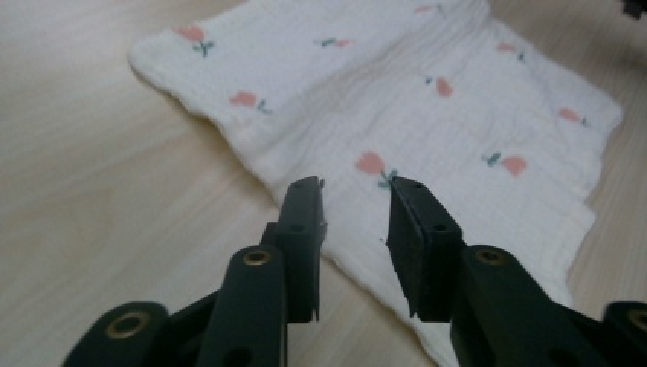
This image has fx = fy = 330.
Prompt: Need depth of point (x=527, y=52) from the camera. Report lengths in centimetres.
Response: 28.5 centimetres

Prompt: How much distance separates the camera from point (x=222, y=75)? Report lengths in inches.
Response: 7.7 inches

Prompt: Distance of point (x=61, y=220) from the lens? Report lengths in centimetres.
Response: 13.4 centimetres

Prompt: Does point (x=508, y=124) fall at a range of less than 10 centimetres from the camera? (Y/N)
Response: N

